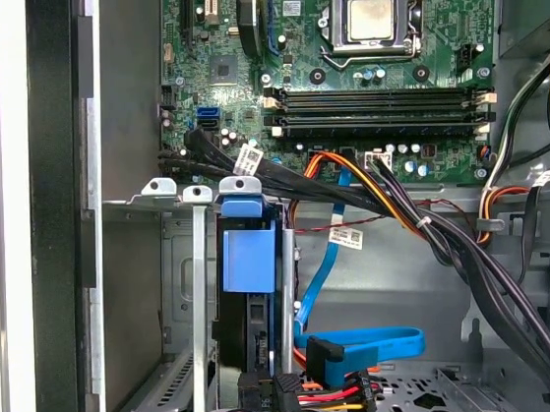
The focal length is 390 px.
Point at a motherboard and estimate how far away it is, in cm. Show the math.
Position in the image: (385, 79)
Edge pixels: (161, 92), (492, 92)
Size in the image = 492 - 161 = 331 px
Physical size: about 23.7 cm
Depth = focal length * physical size / size in the image = 390 * 23.7 / 331 = 27.9 cm
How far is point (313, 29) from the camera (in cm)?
29.1
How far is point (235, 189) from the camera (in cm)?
16.0
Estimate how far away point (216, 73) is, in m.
0.30
